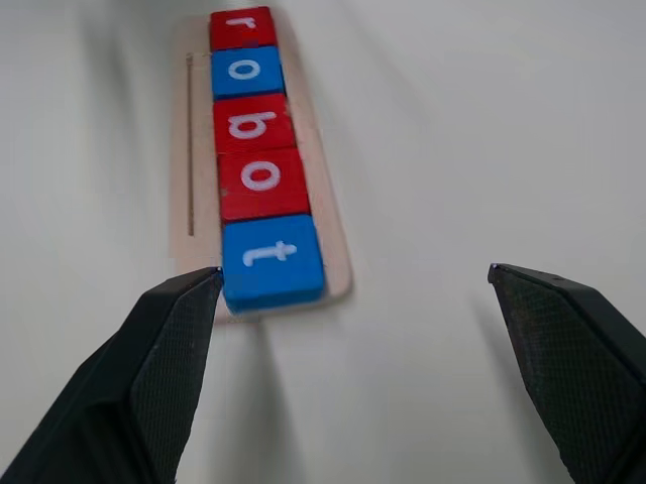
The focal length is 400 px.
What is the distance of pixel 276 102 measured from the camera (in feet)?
0.546

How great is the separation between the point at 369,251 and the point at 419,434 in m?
0.061

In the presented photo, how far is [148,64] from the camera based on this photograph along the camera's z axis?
7.54 inches

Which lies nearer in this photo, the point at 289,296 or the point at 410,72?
the point at 289,296

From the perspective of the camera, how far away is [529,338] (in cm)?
8.5

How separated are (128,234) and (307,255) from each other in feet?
0.224

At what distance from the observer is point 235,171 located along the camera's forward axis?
0.489 ft

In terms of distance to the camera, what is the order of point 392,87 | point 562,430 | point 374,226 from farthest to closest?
1. point 392,87
2. point 374,226
3. point 562,430

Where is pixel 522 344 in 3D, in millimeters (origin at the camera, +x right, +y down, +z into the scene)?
(46, 23, 89)

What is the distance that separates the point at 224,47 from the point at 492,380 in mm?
176

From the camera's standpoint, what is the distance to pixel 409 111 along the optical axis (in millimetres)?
179

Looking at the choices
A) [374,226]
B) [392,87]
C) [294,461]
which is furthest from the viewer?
[392,87]

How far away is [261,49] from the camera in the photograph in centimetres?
18.3

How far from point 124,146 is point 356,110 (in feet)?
0.333

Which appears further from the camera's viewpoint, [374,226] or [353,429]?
[374,226]

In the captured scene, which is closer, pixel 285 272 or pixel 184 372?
pixel 184 372

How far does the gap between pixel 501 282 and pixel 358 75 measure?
131 mm

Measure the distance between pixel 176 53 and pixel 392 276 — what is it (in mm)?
149

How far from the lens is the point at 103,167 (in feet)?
0.531

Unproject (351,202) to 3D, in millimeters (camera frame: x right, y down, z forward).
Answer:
(13, -15, 154)

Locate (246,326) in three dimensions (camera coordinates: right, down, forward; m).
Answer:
(-0.023, 0.027, 0.130)

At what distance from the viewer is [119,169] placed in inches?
6.34

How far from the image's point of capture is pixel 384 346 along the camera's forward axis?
0.419 ft
